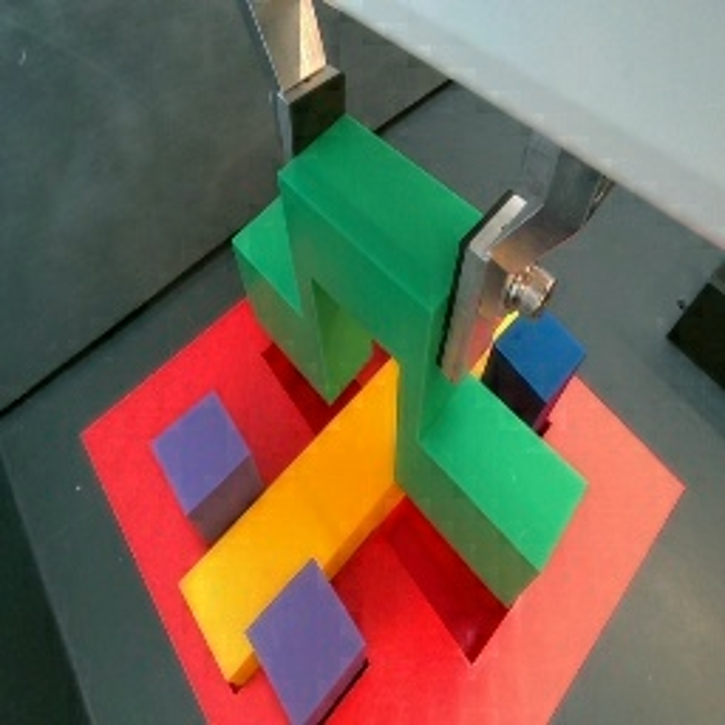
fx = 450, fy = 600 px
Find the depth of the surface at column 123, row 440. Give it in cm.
Around 23.8 cm.
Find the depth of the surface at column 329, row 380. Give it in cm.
Around 21.1 cm.
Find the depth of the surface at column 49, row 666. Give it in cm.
Around 23.1 cm.
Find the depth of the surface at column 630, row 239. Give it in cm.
Around 37.1 cm.
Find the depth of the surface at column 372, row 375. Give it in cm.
Around 25.8 cm.
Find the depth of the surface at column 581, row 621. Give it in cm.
Around 20.2 cm.
